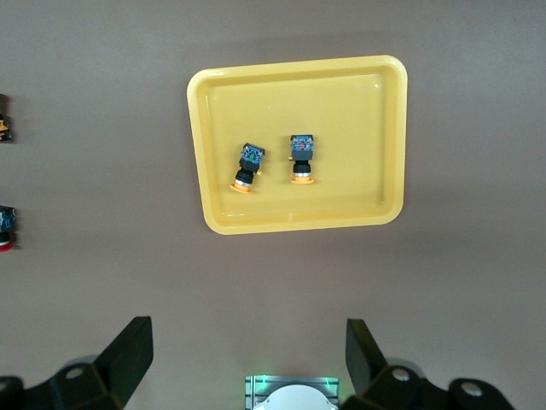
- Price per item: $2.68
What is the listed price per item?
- $2.68 per item
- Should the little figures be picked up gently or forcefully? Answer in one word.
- Gently
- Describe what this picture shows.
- A robot's camera looks down at a grey surface where two small toy figures lie in a shallow yellow tray and two more are partly in view at the left edge.
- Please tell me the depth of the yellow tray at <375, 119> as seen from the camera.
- The yellow tray at <375, 119> sits about 0.536 meters away.
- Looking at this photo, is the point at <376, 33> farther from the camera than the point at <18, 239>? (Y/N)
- N
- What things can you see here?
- A yellow tray, some small toy figures, and parts of a black gripper on a grey surface.
